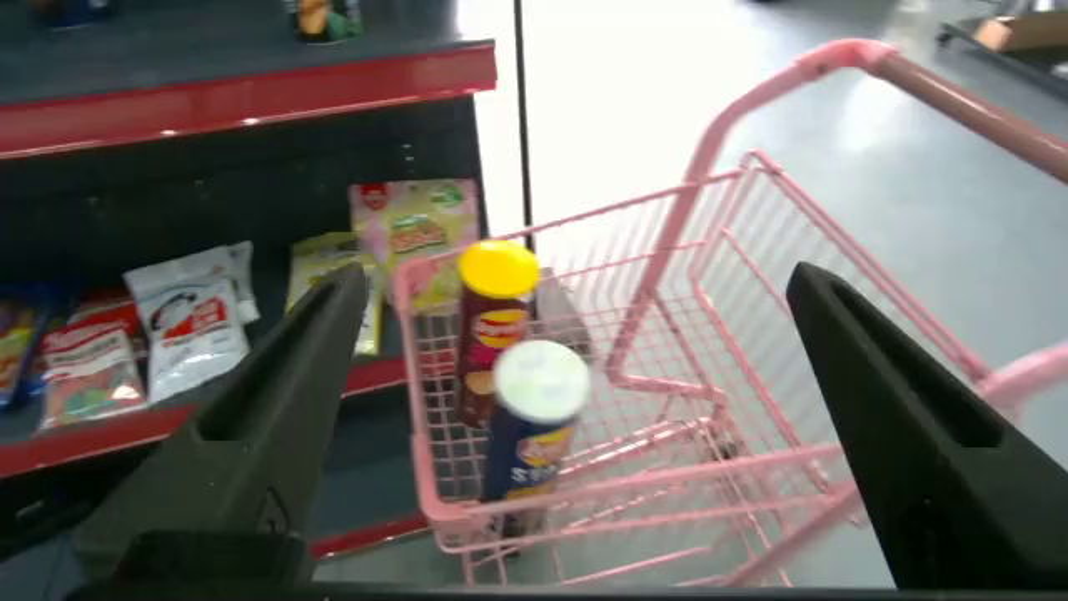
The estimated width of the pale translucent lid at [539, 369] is 2.5 in.
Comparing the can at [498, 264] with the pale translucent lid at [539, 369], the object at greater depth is the can.
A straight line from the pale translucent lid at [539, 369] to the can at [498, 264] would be 4.4 in long.
